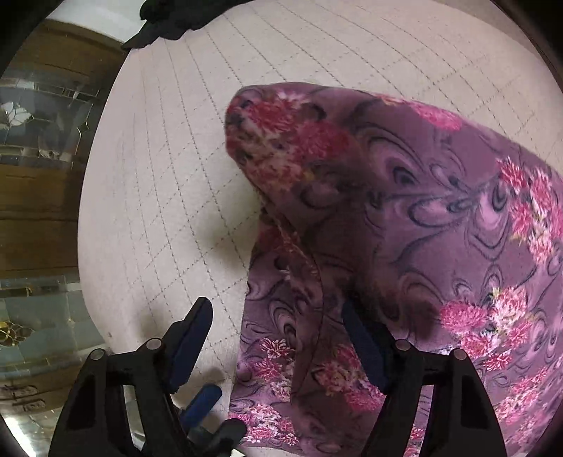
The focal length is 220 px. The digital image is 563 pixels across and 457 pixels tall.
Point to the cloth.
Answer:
[404, 229]

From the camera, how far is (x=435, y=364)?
0.06 m

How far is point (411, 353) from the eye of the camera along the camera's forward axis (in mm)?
61

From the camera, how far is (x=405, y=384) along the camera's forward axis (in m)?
0.05

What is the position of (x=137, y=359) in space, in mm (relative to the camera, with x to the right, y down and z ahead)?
(-51, 43, 57)

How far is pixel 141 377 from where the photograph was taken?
0.05 m

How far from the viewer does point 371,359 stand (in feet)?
0.23

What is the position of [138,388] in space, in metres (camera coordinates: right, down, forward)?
(-0.043, 0.046, 0.045)

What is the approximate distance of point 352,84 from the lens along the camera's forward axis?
4.49 inches

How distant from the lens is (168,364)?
6.1cm

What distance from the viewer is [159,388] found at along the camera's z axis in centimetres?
4.7
